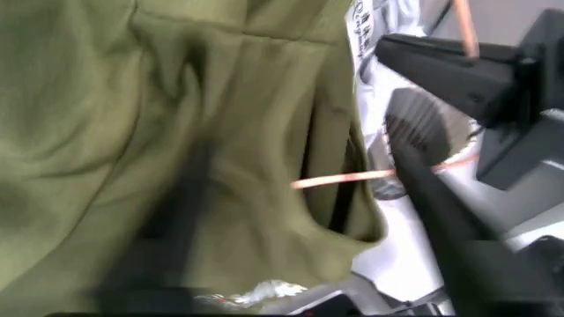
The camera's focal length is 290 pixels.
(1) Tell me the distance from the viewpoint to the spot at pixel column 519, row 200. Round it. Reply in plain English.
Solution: The estimated depth of the spot at pixel column 519, row 200 from the camera is 1.30 meters.
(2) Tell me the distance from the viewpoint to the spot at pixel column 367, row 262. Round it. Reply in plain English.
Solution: The estimated depth of the spot at pixel column 367, row 262 from the camera is 1.13 meters.
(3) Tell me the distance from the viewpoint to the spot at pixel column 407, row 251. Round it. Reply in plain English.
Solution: The estimated depth of the spot at pixel column 407, row 251 from the camera is 1.16 meters.
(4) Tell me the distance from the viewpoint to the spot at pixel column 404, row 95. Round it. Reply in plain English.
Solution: The estimated depth of the spot at pixel column 404, row 95 from the camera is 1.23 meters.
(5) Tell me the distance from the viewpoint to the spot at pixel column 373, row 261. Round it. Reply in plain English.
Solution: The estimated depth of the spot at pixel column 373, row 261 from the camera is 1.14 meters.
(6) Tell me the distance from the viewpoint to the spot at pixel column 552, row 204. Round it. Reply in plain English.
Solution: The estimated depth of the spot at pixel column 552, row 204 from the camera is 1.29 meters.
